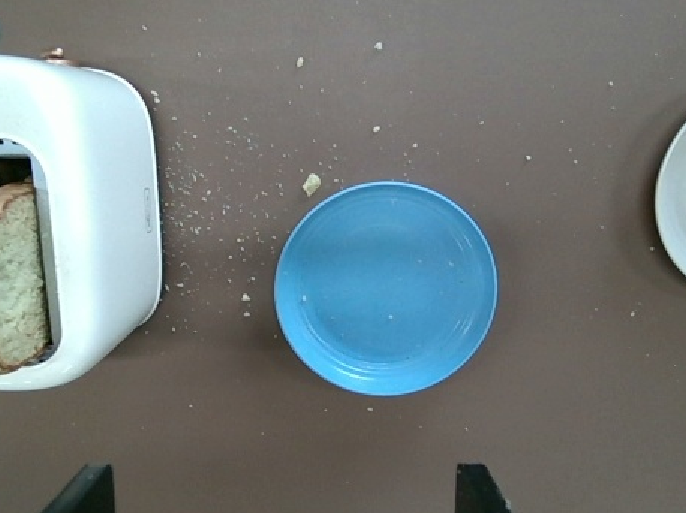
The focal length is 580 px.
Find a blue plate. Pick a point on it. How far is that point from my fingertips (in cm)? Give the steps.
Where the fingertips would meet: at (287, 476), depth ≈ 16.4 cm
Blue plate: at (387, 284), depth ≈ 53.5 cm
Forward = object depth - fingertip depth = 53.5 - 16.4 = 37.1 cm
Right of the fingertips ≈ 6.8 cm
Down from the fingertips ≈ -3.7 cm
Total distance = √(forward² + right² + down²) = √(37.1² + 6.8² + (-3.7)²) = 37.9 cm
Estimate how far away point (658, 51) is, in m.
0.490
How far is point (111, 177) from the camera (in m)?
0.407
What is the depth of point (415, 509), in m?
0.595
